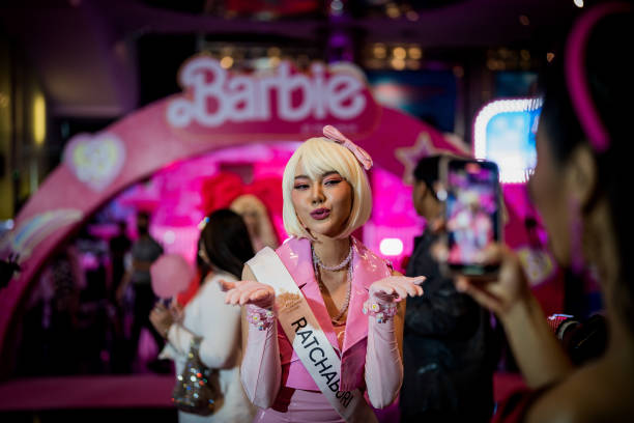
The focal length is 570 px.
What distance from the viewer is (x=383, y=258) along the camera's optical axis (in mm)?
2057

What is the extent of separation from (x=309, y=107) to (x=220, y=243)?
3.53m

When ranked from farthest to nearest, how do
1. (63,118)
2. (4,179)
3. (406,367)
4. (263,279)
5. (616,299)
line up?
1. (63,118)
2. (4,179)
3. (406,367)
4. (263,279)
5. (616,299)

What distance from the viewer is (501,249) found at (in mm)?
987

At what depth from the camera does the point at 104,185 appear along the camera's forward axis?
604 centimetres

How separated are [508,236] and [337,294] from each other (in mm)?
4277

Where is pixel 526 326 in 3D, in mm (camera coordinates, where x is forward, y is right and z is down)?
(1058, 391, 213)

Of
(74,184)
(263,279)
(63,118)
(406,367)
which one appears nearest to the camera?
(263,279)

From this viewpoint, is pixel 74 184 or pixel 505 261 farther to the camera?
pixel 74 184

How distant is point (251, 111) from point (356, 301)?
14.8 ft

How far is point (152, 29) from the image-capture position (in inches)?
456

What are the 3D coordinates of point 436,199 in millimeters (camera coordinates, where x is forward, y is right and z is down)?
(2838, 598, -60)

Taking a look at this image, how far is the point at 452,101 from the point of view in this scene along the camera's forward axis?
12.0 metres

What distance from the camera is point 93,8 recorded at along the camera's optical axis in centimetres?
991

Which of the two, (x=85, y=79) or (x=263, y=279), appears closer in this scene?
(x=263, y=279)

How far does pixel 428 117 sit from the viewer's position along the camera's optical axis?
475 inches

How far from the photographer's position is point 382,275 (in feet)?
6.39

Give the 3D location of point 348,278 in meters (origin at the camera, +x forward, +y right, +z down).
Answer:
(1.98, 0.11, 0.23)

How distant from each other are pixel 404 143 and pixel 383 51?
20.9 ft

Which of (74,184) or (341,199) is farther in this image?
(74,184)

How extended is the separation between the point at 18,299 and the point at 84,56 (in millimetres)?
6379

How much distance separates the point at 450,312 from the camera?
8.36 feet

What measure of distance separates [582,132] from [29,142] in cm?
1186
